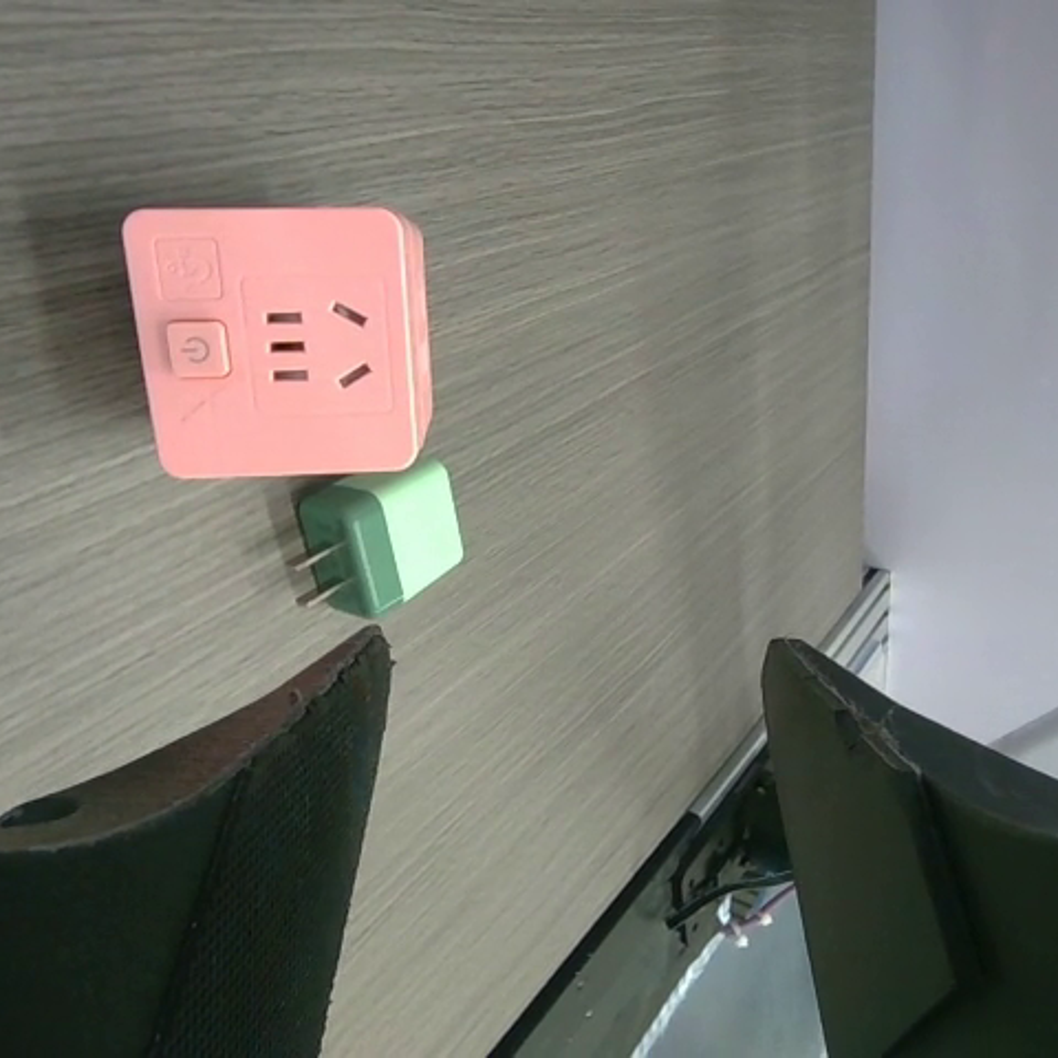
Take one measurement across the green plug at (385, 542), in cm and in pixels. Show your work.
Real size ≈ 5.2 cm
Endpoints: (307, 558), (459, 527)
Apparent size = √((459 - 307)² + (558 - 527)²) = 155 px
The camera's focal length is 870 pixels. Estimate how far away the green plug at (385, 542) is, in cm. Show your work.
Depth = focal length · real size / apparent size = 870 · 5.2 / 155 = 29.2 cm
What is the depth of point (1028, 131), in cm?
60.2
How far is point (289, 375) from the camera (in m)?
0.193
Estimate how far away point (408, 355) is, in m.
0.196
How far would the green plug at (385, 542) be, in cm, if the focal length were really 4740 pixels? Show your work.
Depth = focal length · real size / apparent size = 4740 · 5.2 / 155 = 159.0 cm
